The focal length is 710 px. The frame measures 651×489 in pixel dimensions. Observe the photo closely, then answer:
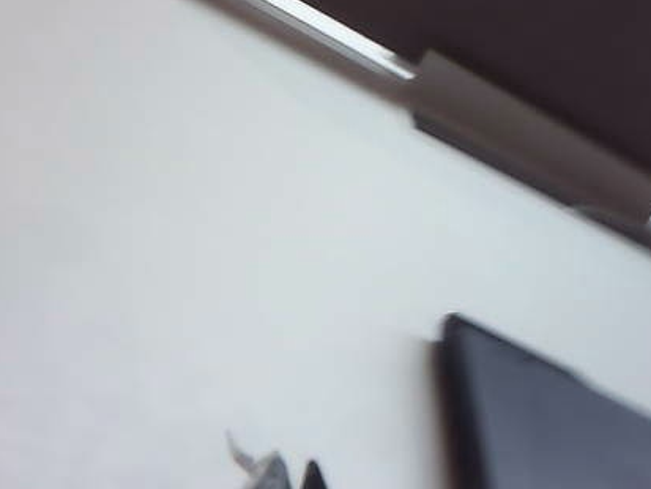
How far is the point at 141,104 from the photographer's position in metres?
0.48

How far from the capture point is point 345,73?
76.3 cm

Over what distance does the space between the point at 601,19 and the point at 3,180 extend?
23.92 inches

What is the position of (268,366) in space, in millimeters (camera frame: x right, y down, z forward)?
(-27, 59, 353)

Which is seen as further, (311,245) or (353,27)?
(353,27)

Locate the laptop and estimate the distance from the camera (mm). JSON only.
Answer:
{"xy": [615, 485], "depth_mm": 389}

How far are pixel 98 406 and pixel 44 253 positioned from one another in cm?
8.6

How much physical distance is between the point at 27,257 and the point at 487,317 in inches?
12.05

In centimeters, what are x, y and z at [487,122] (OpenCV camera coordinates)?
(18.2, -13.7, 78.9)

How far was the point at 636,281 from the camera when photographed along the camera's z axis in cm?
72.4

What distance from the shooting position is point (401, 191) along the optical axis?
0.59 metres

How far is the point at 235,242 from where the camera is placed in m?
0.42

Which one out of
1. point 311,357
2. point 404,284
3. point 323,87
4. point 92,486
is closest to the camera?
point 92,486

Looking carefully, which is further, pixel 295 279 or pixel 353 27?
pixel 353 27

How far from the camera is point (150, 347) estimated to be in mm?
325

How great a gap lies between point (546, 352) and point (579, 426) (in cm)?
9.7

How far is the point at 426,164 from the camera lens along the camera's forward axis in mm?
671

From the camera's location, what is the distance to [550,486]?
1.175 feet
